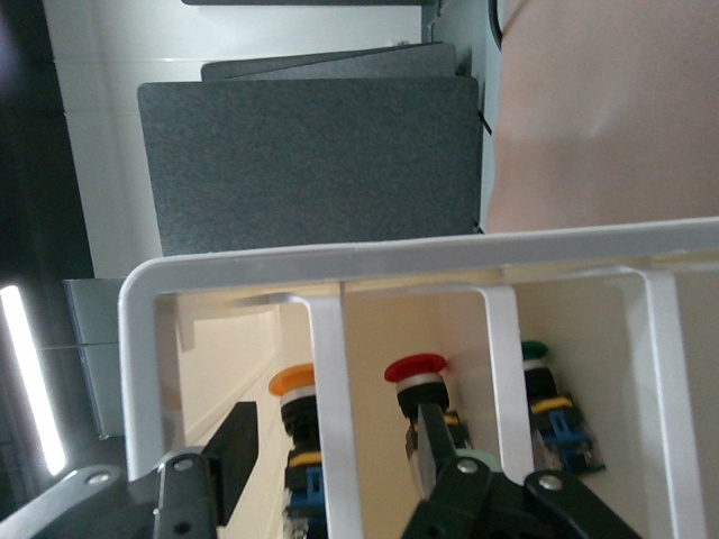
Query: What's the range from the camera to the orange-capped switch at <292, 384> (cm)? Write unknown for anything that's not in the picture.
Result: 22.5 cm, roughly.
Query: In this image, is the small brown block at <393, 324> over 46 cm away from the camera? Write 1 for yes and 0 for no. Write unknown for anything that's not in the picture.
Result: unknown
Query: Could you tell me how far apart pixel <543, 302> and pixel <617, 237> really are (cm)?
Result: About 10.8 cm.
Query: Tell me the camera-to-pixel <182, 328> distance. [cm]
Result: 17.1 cm.
